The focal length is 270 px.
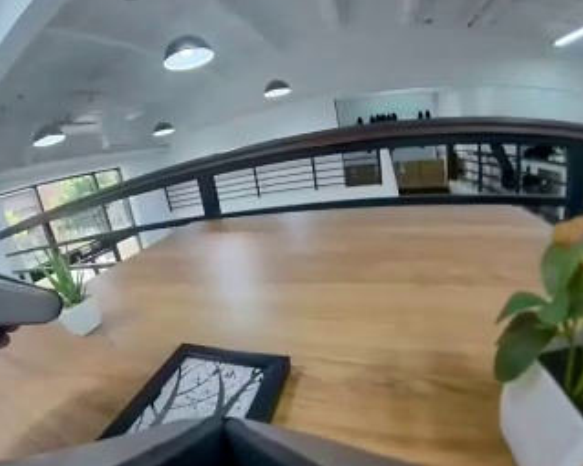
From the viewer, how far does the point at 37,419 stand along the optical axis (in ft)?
0.47

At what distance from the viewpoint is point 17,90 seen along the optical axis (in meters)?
2.53

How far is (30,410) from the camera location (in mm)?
153

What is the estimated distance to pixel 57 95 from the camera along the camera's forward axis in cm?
320.0

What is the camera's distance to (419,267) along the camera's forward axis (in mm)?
394

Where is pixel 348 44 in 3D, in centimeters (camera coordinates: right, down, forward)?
(112.8, -337.8, 476.0)

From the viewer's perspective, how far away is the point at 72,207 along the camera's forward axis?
1.23m

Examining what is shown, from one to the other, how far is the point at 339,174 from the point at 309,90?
5.884ft

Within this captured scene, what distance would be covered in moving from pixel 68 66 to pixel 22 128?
1340 mm

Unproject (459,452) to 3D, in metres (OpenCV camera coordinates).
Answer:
(0.114, 0.127, 0.133)

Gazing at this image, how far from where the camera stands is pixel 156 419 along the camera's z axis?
0.15m

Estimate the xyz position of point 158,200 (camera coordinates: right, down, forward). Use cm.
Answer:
(-307.6, -86.3, 603.4)

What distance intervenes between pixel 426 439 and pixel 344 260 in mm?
311

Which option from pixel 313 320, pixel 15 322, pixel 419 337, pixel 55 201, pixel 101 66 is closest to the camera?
pixel 15 322

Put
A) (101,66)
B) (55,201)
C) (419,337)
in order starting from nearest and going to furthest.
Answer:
(419,337) < (101,66) < (55,201)

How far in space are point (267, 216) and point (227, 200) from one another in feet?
18.54

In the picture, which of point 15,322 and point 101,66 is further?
point 101,66

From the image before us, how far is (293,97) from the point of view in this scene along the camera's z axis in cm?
572.0

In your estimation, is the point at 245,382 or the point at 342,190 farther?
the point at 342,190

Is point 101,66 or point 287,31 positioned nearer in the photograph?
point 101,66

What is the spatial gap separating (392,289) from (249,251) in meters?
0.29

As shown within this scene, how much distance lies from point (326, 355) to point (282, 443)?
168 millimetres

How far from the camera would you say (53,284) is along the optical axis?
26.6 centimetres
